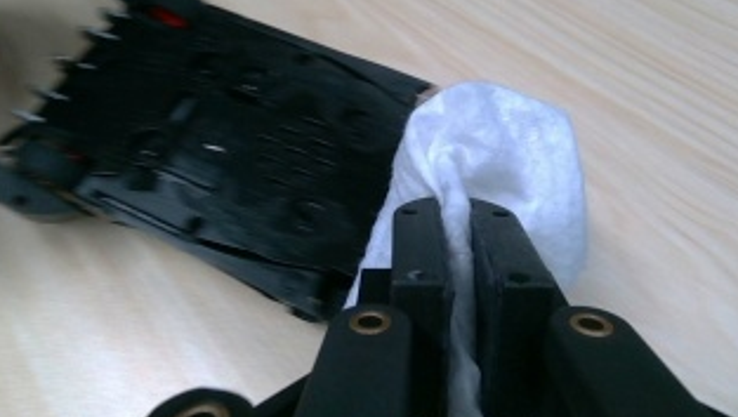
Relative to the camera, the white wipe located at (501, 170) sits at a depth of 10.6 cm.
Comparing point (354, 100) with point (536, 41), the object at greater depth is point (536, 41).
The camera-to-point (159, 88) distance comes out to 13.9 cm.
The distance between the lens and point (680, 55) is 17.5 cm.
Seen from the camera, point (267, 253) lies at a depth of 12.2 cm.
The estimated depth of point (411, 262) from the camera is 7.7 cm.
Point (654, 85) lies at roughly 16.9 cm from the camera.
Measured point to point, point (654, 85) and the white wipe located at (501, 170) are 10.0 cm apart.
